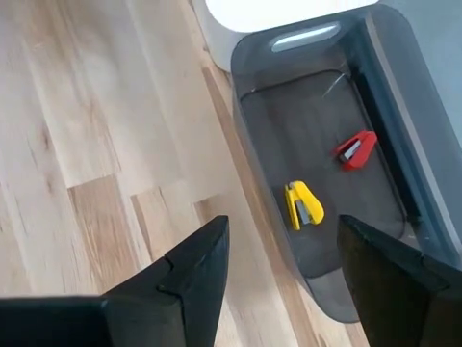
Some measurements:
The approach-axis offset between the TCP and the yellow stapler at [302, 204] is 0.136 m.
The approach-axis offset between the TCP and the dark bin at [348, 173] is 0.174 m.
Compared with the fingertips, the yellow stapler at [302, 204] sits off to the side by 0.026 m to the right.
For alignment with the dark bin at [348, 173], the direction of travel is right.
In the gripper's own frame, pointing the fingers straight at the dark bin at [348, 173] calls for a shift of 0.073 m to the right and 0.045 m down.
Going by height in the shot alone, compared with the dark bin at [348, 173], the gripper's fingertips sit lower.
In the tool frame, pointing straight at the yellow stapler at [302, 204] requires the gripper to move down.
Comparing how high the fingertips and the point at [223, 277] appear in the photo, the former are higher.
